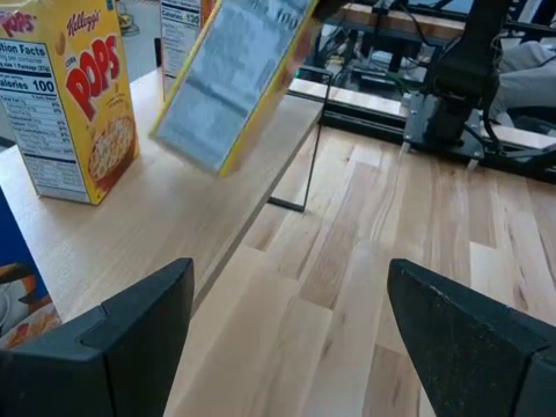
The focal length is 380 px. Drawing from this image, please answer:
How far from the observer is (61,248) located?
8.11 inches

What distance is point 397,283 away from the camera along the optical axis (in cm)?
10.2

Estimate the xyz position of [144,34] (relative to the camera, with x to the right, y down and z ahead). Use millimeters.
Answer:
(-1345, -1749, 3702)

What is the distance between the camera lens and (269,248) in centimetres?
43.0

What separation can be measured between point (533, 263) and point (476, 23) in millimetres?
320

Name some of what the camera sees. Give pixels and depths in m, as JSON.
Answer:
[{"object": "thin black shelf leg", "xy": [312, 166], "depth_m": 0.558}]

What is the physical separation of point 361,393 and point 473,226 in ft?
0.97

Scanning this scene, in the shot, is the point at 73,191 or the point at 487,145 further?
the point at 487,145

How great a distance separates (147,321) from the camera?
2.82 inches

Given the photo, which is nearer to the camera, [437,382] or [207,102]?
[437,382]

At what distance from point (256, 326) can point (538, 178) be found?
526mm

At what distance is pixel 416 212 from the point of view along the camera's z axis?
1.676 feet

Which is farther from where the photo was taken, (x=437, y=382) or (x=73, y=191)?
(x=73, y=191)

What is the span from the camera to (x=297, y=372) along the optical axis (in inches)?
12.64

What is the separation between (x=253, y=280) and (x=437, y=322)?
0.32m

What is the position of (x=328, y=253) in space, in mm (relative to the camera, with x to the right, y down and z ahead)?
(57, 51, 435)

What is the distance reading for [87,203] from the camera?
23.3 centimetres

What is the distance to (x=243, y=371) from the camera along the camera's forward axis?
31.6 cm
